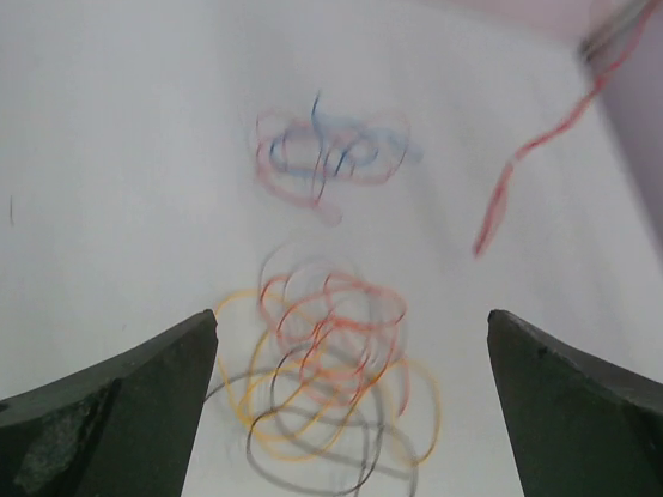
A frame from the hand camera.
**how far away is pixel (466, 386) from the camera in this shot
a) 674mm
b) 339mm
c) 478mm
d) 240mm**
c) 478mm

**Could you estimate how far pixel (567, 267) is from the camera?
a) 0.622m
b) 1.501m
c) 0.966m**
a) 0.622m

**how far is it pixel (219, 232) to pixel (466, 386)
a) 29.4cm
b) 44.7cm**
a) 29.4cm

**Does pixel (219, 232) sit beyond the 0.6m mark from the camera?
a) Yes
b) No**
b) No

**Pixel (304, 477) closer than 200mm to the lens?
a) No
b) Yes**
a) No

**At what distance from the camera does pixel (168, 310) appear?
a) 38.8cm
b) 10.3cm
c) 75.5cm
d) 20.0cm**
a) 38.8cm

